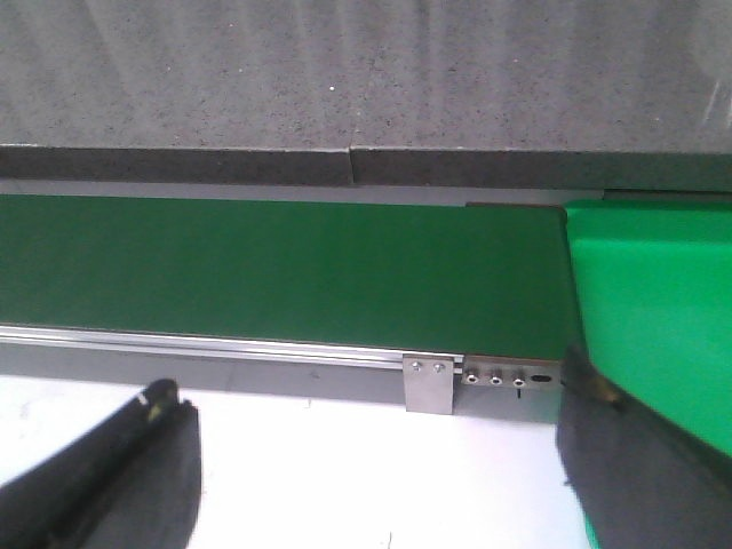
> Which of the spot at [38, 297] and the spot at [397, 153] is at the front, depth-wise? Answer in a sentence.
Of the spot at [38, 297] and the spot at [397, 153], the shallower in depth is the spot at [38, 297].
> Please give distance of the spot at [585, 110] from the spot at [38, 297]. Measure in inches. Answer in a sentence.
The spot at [585, 110] and the spot at [38, 297] are 18.8 inches apart.
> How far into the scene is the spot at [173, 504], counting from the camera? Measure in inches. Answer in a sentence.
The camera sees the spot at [173, 504] at a depth of 4.1 inches.
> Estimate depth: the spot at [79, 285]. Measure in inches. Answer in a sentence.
The spot at [79, 285] has a depth from the camera of 17.0 inches.
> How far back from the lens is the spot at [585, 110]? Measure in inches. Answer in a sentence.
Relative to the camera, the spot at [585, 110] sits at a depth of 19.9 inches.
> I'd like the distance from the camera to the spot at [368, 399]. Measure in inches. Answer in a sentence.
The distance between the lens and the spot at [368, 399] is 16.6 inches.
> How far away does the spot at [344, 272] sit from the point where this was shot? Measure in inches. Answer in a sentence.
The distance between the lens and the spot at [344, 272] is 16.6 inches.
